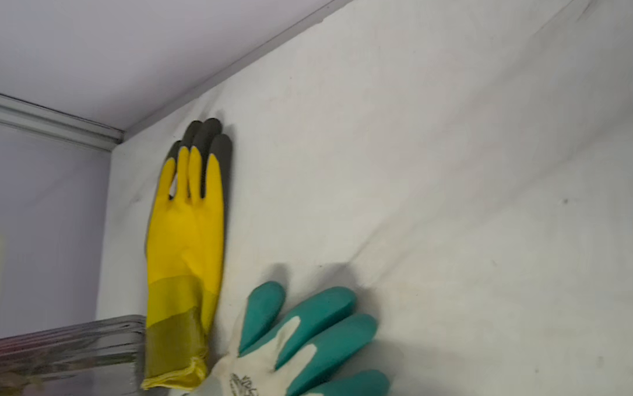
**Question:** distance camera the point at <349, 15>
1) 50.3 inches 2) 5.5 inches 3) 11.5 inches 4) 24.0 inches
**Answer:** 3

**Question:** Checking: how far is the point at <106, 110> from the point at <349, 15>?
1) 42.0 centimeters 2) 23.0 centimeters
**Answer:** 1

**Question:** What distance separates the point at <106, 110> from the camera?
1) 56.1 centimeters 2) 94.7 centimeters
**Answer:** 1

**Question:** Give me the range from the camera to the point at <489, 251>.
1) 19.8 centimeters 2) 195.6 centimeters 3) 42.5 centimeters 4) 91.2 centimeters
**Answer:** 1

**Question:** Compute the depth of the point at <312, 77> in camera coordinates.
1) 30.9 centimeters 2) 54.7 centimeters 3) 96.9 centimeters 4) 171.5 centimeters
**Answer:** 1

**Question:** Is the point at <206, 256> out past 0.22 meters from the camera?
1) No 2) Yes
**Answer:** 2

